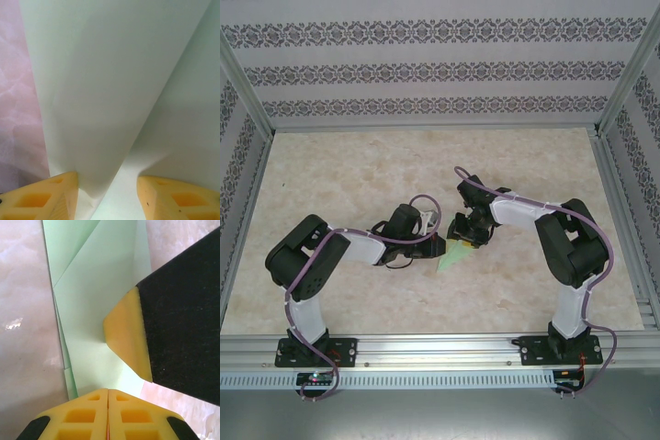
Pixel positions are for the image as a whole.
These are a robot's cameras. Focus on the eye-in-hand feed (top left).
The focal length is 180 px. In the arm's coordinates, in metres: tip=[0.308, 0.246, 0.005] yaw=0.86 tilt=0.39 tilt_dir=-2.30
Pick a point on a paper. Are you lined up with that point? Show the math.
Paper: at (101, 82)
Going straight down, the gripper lands at: (112, 179)
Offset right in the picture ≈ -0.004 m
Offset up in the picture ≈ 0.051 m
Picture right, in the arm's axes = (cos(yaw), sin(yaw)) = (cos(0.86), sin(0.86)) = (0.652, 0.758)
Picture up, in the arm's axes = (-sin(yaw), cos(yaw)) = (-0.758, 0.652)
Move = offset right × picture right + offset up × picture up = -0.004 × (0.652, 0.758) + 0.051 × (-0.758, 0.652) = (-0.041, 0.030) m
Target = tip + move = (0.308, 0.246) + (-0.041, 0.030) = (0.267, 0.276) m
Distance to move = √((-0.041)² + 0.030²) = 0.051 m
Lined up (within 0.02 m)? 0.051 ≥ 0.02, so no
